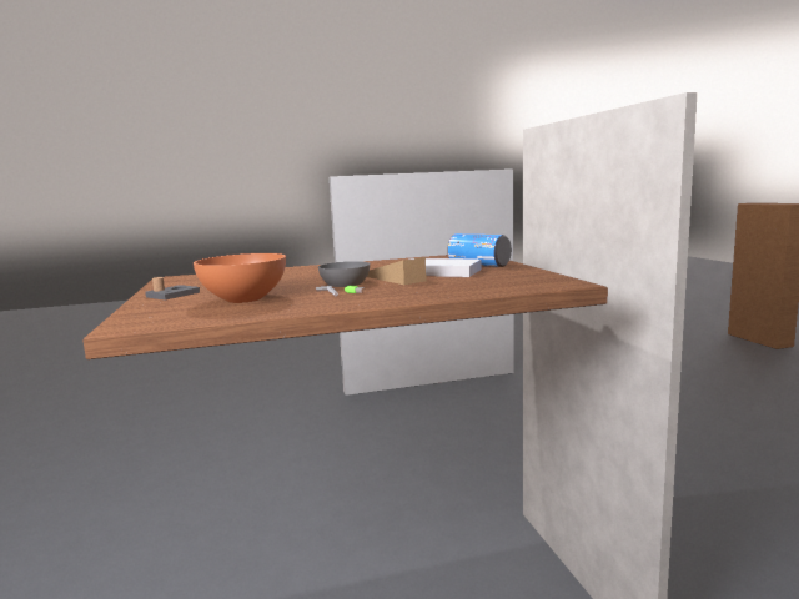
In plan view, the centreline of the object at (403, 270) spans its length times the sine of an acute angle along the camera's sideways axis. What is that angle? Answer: 34°
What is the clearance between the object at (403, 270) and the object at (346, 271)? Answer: 2.1 centimetres
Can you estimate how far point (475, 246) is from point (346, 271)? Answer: 30.1 centimetres
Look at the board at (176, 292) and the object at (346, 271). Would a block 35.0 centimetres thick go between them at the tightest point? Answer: No
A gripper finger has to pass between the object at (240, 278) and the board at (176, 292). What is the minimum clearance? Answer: 7.3 centimetres
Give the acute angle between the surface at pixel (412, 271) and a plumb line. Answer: 0°
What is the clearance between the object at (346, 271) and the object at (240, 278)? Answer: 7.5 centimetres
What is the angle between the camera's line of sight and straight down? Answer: 78°
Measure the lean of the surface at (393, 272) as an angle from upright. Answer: 0°
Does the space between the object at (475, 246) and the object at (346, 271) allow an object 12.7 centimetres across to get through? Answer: Yes
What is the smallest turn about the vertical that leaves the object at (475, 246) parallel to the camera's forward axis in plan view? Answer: 49°
